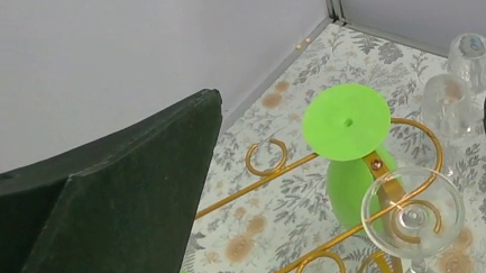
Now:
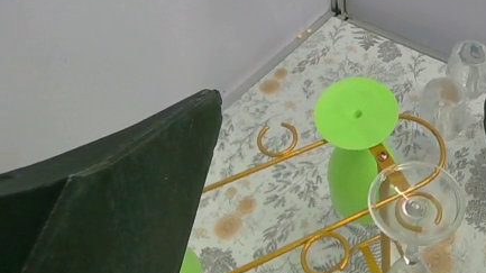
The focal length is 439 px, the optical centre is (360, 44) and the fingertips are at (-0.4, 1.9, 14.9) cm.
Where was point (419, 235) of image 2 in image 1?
[422, 246]
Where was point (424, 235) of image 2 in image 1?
[426, 245]
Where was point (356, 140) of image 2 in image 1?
[348, 151]
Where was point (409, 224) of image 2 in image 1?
[406, 235]
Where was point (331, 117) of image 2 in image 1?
[321, 128]
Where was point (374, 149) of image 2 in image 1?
[367, 158]
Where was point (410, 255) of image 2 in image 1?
[416, 267]
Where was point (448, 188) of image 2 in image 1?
[446, 193]
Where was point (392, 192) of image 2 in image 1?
[388, 203]
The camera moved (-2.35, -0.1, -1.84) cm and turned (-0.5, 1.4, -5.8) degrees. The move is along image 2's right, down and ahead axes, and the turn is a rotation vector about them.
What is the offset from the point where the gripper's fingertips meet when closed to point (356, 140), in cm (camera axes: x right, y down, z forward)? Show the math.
Same point in image 1: (348, 151)
Lens distortion: small
Without the rotation = (348, 151) rotated by (0.5, -1.4, 5.8) degrees = (327, 145)
Disparity in x = 327 - 356 = -29 px
Pixels from centre = 327 - 360 = -33 px
Depth = (focal length * move right - pixels from centre * move ahead) / disparity = (439 * (-2.35) - (-33) * (-1.84)) / (-29) = (-1031.65 - 60.72) / (-29) = -1092.37 / (-29) = 37.7 cm
Right of the camera = (x - centre x) * depth / focal length = (356 - 360) * 37.7 / 439 = -0.3 cm
Down from the camera = (y - centre y) * depth / focal length = (140 - 44) * 37.7 / 439 = 8.2 cm
From the fingertips = (right, down, depth) - fingertips = (-0.3, 8.2, 37.7) - (-0.4, 1.9, 14.9) = (0.1, 6.3, 22.8) cm
Is that point where the fingertips would close? no
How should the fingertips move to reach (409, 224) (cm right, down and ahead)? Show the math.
Same point in image 1: (406, 235)
Lens distortion: small
Without the rotation = (406, 235) rotated by (0.5, -1.4, 5.8) degrees = (376, 233)
Disparity in x = 376 - 409 = -33 px
Pixels from centre = 376 - 360 = 16 px
Depth = (focal length * move right - pixels from centre * move ahead) / disparity = (439 * (-2.35) - 16 * (-1.84)) / (-33) = (-1031.65 - (-29.44)) / (-33) = -1002.21 / (-33) = 30.4 cm
Right of the camera = (x - centre x) * depth / focal length = (409 - 360) * 30.4 / 439 = 3.4 cm
Down from the camera = (y - centre y) * depth / focal length = (224 - 44) * 30.4 / 439 = 12.5 cm
From the fingertips = (right, down, depth) - fingertips = (3.4, 12.5, 30.4) - (-0.4, 1.9, 14.9) = (3.8, 10.6, 15.5) cm
Is that point where the fingertips would close? no
